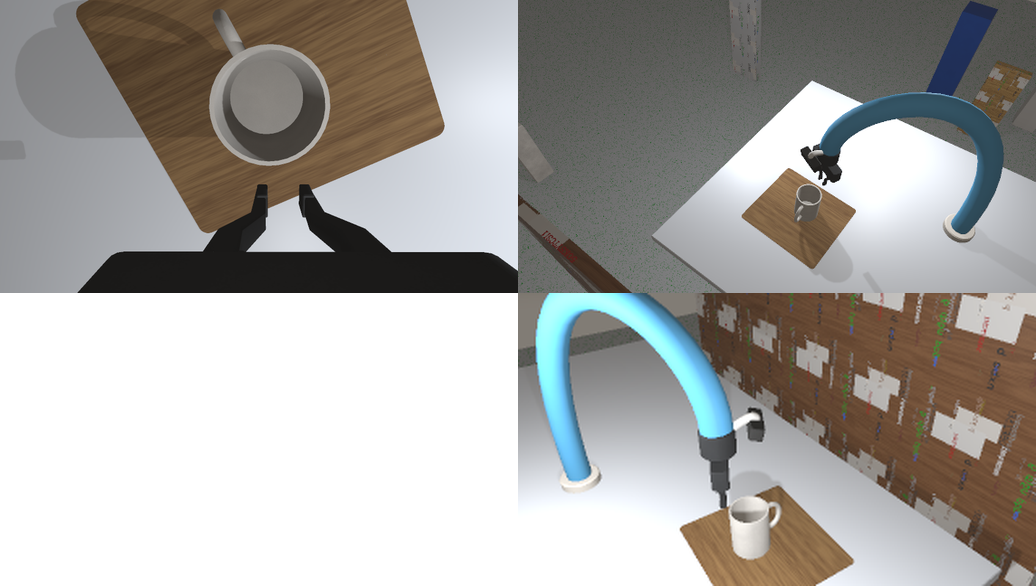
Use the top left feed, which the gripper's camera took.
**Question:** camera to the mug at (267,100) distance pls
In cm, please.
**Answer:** About 25.4 cm from the camera.

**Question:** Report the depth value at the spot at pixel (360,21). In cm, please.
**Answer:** Close to 24.0 cm.

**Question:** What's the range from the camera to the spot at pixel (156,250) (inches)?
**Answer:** It's about 11.8 in away.

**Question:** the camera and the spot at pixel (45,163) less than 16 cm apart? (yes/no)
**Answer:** No.

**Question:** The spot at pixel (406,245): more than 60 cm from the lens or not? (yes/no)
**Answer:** No.

